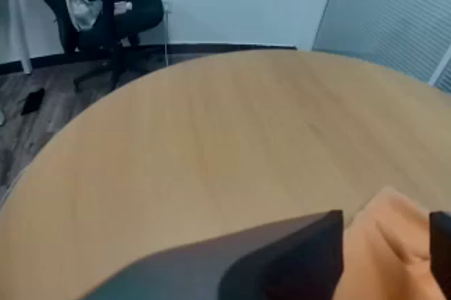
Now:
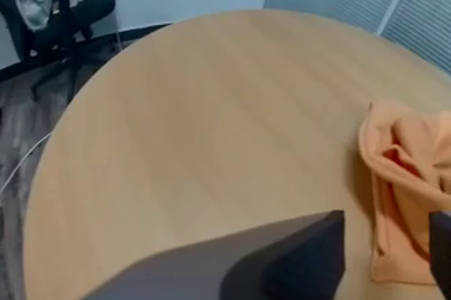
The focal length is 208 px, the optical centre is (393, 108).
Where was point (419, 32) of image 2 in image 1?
out of view
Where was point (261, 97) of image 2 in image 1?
[253, 221]
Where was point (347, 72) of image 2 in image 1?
[396, 158]
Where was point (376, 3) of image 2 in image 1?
[432, 46]
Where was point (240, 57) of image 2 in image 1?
[240, 134]
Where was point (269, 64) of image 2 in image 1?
[281, 148]
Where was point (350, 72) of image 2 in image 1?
[400, 157]
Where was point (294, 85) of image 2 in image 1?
[312, 192]
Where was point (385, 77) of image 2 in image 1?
[446, 159]
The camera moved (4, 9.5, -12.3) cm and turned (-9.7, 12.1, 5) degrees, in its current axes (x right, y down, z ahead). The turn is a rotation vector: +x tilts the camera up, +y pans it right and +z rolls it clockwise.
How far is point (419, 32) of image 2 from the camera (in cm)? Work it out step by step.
In image 1: out of view, so can't triangulate
Depth by eye: about 100.7 cm
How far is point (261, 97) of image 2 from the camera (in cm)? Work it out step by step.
In image 1: (253, 221)
Lens distortion: too large to triangulate
Depth by eye: about 25.1 cm
